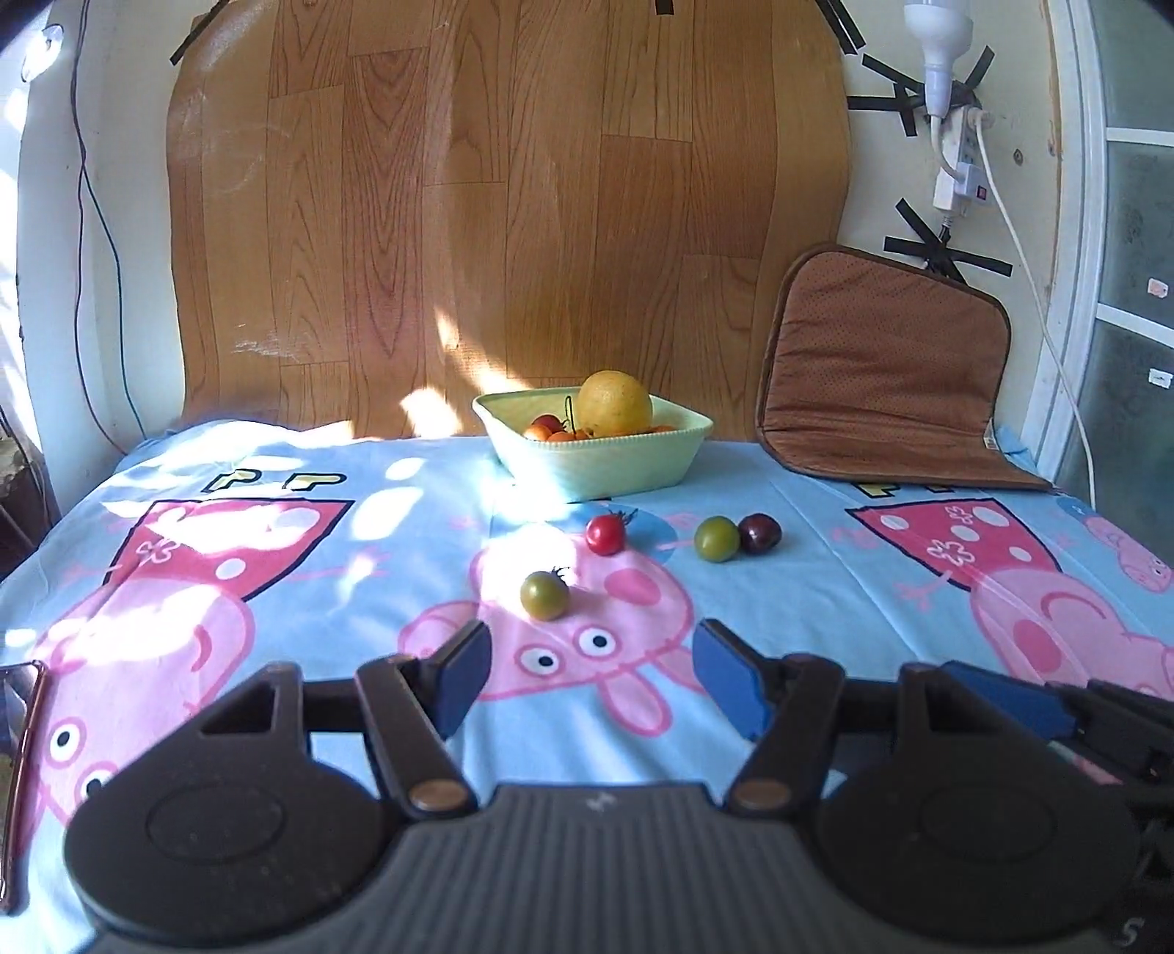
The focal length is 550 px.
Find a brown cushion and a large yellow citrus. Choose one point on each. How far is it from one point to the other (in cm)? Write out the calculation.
Brown cushion: pixel (886, 359), depth ≈ 57.8 cm
Large yellow citrus: pixel (613, 405), depth ≈ 44.0 cm
Gap in the image plane ≈ 34.6 cm
Depth gap = 57.8 - 44.0 = 13.8 cm
Total distance = √(gap in the image plane² + depth gap²) = √(34.6² + 13.8²) = 37.3 cm
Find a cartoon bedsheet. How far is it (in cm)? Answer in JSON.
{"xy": [234, 548], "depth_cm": 32.2}
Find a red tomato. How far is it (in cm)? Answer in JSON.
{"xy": [605, 534], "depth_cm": 34.4}
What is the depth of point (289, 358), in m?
0.533
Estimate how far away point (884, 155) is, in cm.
48.2
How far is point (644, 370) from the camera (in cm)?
58.8
